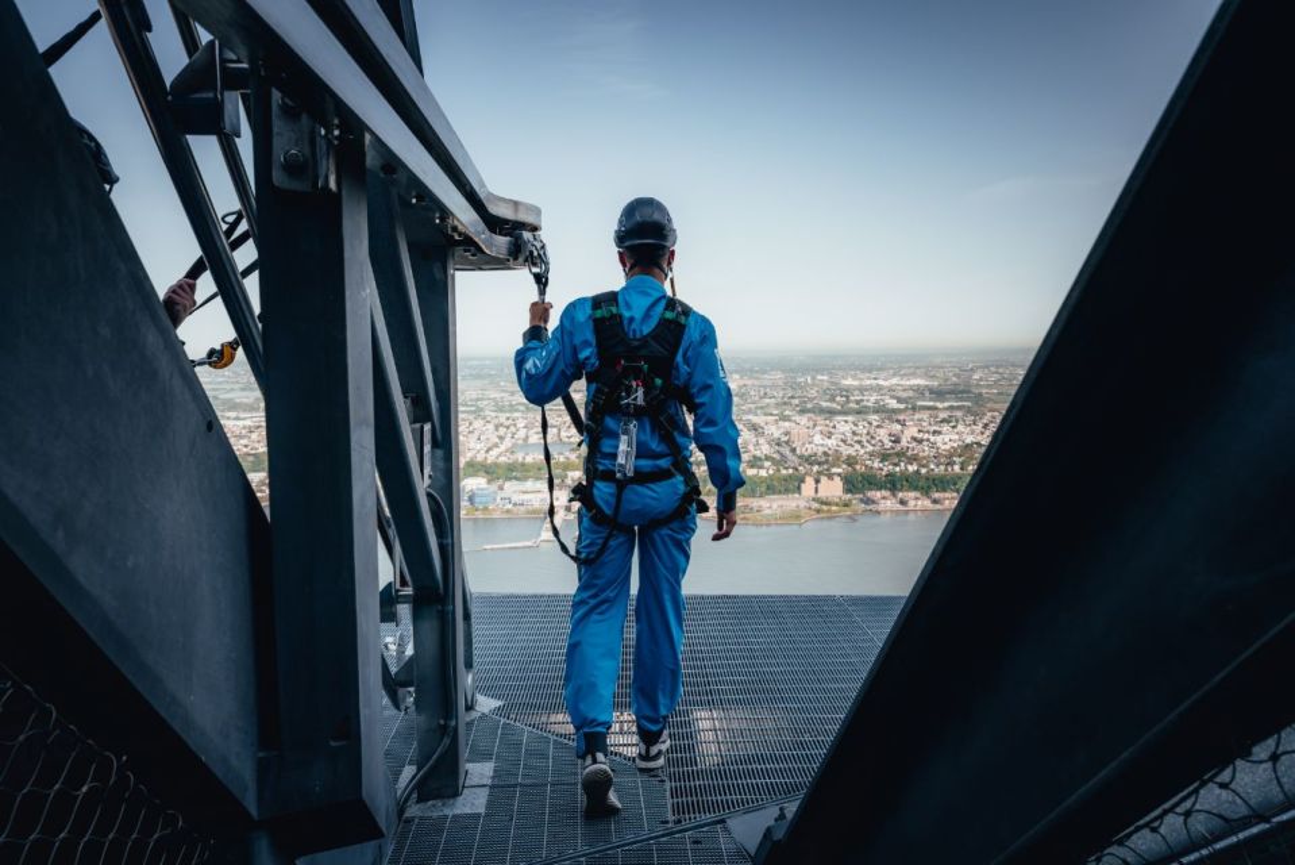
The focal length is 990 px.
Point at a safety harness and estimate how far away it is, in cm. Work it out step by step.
Location: (632, 402)
Edges: (600, 556), (670, 299)
Span in pixels = sqrt((670 - 600)^2 + (556 - 299)^2) = 266 px
Actual span: about 77.0 cm
Depth = focal length * actual span / span in pixels = 990 * 77.0 / 266 = 286.6 cm
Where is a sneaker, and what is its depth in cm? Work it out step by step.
Location: (597, 777)
Edges: (592, 733), (602, 815)
Span in pixels = sqrt((602 - 592)^2 + (815 - 733)^2) = 83 px
Actual span: about 23.2 cm
Depth = focal length * actual span / span in pixels = 990 * 23.2 / 83 = 276.7 cm
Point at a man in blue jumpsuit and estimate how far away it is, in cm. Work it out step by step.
Location: (633, 502)
Edges: (617, 810), (644, 199)
Span in pixels = sqrt((644 - 617)^2 + (810 - 199)^2) = 612 px
Actual span: about 180.2 cm
Depth = focal length * actual span / span in pixels = 990 * 180.2 / 612 = 291.5 cm
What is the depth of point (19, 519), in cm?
120.2
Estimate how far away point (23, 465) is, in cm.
120.6
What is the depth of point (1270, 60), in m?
1.20
